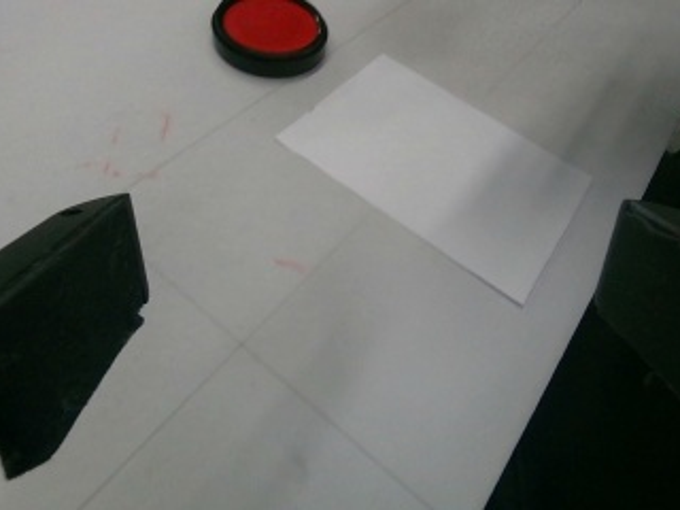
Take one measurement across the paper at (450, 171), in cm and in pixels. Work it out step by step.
Physical span ≈ 14.6 cm
Endpoints: (334, 93), (555, 241)
Span in pixels = √((555 - 334)² + (241 - 93)²) = 266 px
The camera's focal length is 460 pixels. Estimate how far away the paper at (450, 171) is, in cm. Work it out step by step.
Depth = focal length · physical span / span in pixels = 460 · 14.6 / 266 = 25.2 cm
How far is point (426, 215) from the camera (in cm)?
23.1
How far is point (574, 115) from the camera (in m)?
0.292
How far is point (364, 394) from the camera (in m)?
0.181
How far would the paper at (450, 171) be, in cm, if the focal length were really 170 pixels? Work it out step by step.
Depth = focal length · physical span / span in pixels = 170 · 14.6 / 266 = 9.3 cm
